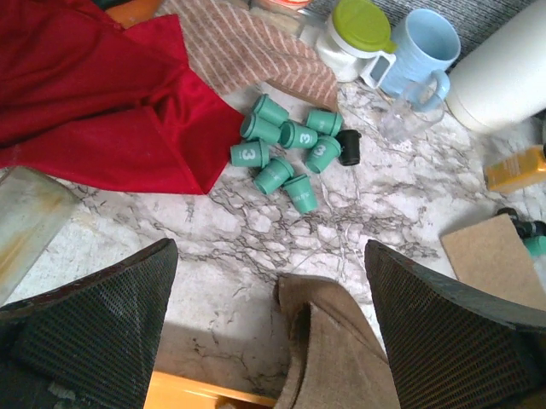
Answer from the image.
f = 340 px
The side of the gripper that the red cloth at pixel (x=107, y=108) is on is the left.
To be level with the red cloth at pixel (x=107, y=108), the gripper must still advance 227 mm.
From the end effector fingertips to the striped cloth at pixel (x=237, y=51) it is 331 mm.
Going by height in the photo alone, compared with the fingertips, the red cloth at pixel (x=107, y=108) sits higher.
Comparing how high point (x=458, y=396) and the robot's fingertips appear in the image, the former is lower.
